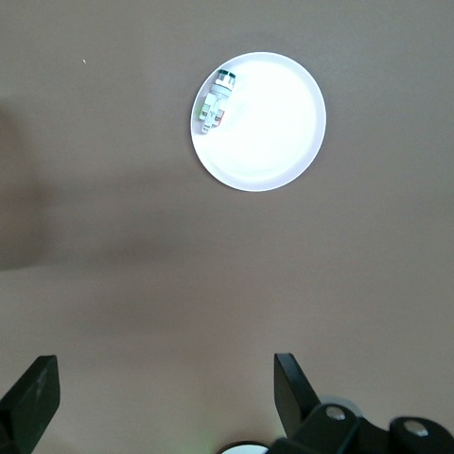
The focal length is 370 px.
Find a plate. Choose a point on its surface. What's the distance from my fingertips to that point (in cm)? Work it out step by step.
Where the fingertips would meet: pixel (166, 361), depth ~ 16.4 cm
Plate: pixel (267, 141), depth ~ 52.0 cm
Ahead = object depth - fingertip depth = 52.0 - 16.4 = 35.6 cm
Right of the fingertips ~ 12.0 cm
Down from the fingertips ~ -18.3 cm
Straight-line distance = sqrt(ahead**2 + right**2 + down**2) = sqrt(35.6**2 + 12.0**2 + (-18.3)**2) = 41.8 cm
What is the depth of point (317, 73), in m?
0.496
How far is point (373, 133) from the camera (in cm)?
51.5
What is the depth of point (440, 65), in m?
0.488
